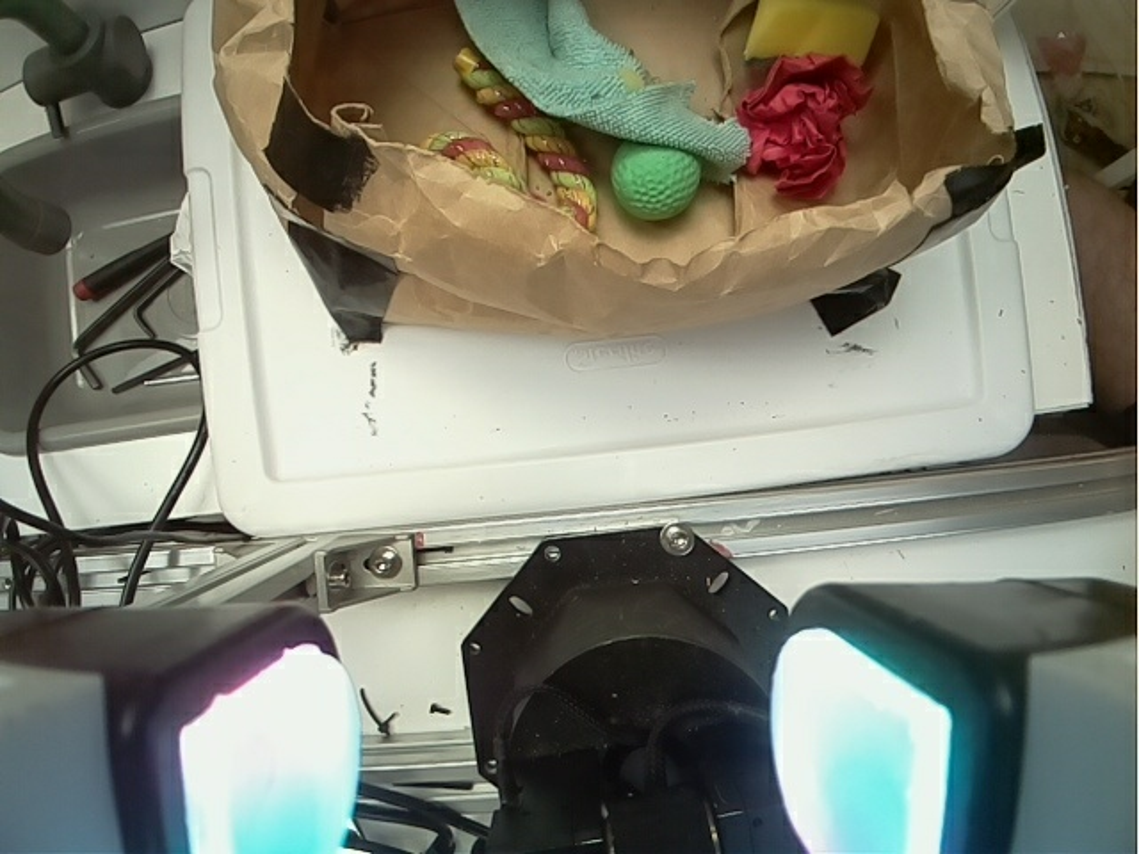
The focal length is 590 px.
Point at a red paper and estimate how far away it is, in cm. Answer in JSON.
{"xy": [798, 120], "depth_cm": 24.8}
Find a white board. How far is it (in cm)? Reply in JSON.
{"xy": [623, 417], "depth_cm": 29.9}
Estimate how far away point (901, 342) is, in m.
0.286
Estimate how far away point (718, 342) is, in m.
0.294
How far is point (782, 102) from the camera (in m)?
0.245
